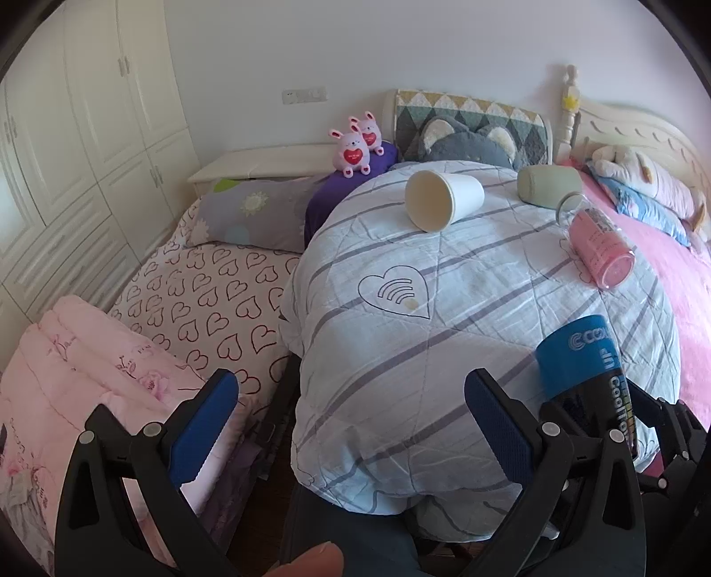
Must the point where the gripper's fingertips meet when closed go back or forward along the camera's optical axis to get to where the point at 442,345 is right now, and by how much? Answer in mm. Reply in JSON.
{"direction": "forward", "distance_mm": 76}

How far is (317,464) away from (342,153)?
77.4 centimetres

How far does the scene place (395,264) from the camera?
0.893ft

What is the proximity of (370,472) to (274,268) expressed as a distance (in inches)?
32.53

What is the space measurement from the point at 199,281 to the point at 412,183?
911 mm

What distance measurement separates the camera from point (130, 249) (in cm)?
128.3

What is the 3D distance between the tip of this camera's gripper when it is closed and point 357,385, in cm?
8.1

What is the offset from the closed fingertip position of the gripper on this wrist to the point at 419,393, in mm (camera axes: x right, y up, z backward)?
(51, -39, -53)

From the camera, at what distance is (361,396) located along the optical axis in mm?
198

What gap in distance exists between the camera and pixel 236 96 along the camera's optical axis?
1.22 m

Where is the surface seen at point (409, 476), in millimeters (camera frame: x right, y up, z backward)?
(49, -149, -182)

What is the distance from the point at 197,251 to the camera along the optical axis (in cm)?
106.8

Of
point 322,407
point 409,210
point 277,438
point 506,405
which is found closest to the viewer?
point 506,405

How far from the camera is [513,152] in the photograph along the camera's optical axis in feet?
2.66

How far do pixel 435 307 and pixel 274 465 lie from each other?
0.79 meters

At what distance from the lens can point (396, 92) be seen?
3.115 ft

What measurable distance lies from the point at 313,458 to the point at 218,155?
195.2 centimetres

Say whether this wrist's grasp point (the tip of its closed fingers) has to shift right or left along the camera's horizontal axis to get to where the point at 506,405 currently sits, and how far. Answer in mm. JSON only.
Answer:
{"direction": "right", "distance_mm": 54}

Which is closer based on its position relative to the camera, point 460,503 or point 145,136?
point 460,503

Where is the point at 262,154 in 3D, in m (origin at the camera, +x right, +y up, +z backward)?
(-0.494, 0.784, -1.366)

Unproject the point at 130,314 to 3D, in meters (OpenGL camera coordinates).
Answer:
(-0.892, -0.091, -0.856)

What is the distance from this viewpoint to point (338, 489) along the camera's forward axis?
0.23m

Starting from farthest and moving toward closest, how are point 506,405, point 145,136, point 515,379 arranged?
point 145,136 → point 515,379 → point 506,405

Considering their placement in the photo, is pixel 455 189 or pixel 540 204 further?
pixel 540 204

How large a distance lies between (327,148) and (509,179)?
3.691ft

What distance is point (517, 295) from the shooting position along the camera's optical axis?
234mm
